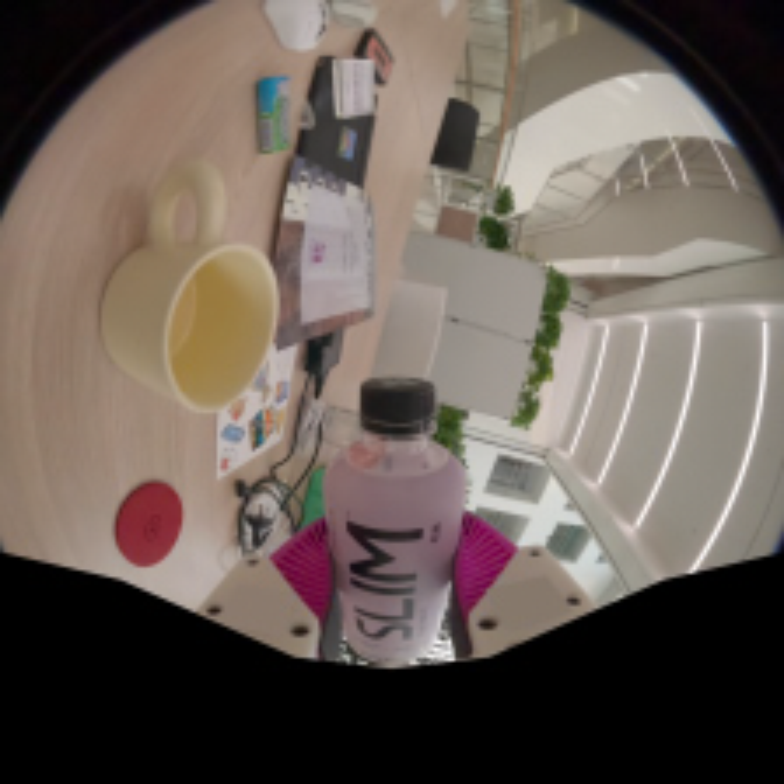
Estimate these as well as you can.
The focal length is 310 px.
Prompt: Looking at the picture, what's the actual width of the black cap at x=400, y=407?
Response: 2.2cm.

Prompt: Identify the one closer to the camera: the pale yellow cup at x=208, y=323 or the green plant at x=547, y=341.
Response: The pale yellow cup.

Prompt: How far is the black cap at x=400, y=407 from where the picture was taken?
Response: 9.4cm.

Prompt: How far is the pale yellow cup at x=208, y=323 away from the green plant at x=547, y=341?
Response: 306.4cm.

